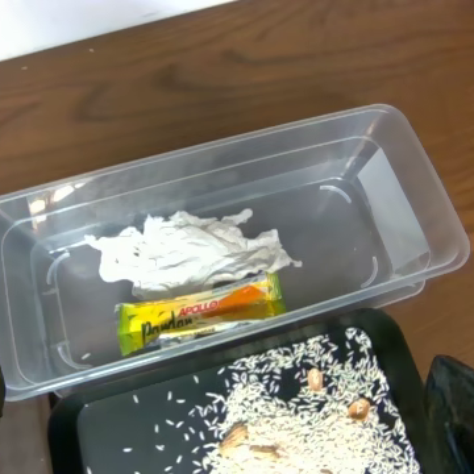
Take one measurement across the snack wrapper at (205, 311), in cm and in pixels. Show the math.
Real span ≈ 13.5 cm
Opposite edges: (119, 330), (281, 295)
Span in the image = sqrt((281 - 119)^2 + (330 - 295)^2) = 166 px
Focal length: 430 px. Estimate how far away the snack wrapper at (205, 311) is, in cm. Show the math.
Depth = focal length * real span / span in the image = 430 * 13.5 / 166 = 35.0 cm
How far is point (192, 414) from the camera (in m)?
0.342
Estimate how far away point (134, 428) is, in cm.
33.8
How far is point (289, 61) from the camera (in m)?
0.466
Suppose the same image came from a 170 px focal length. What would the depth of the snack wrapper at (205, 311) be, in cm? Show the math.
Depth = focal length * real span / span in the image = 170 * 13.5 / 166 = 13.8 cm
